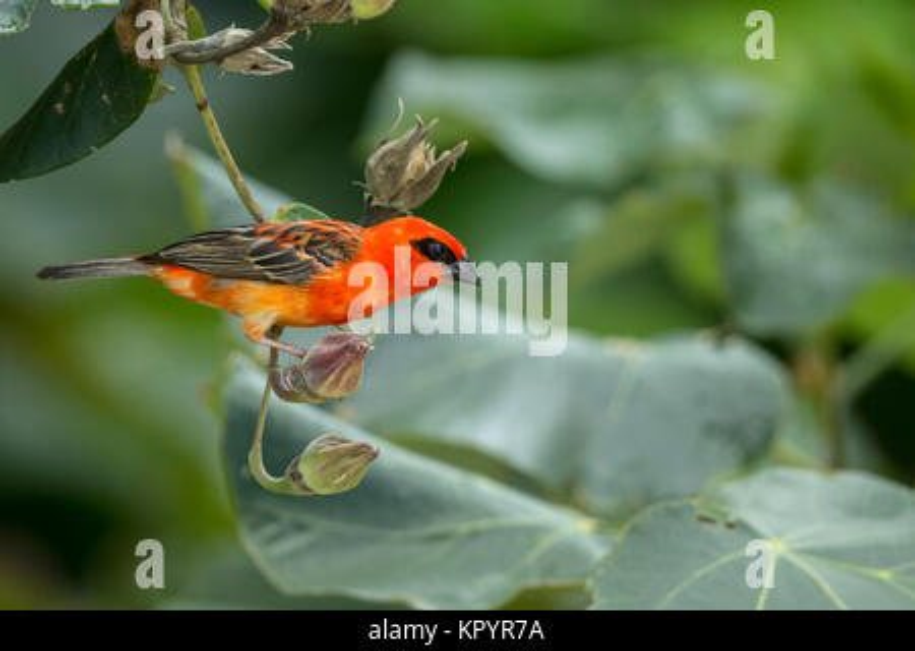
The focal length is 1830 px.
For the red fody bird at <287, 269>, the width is 0.036 m.
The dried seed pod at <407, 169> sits 0.528 m from the camera.
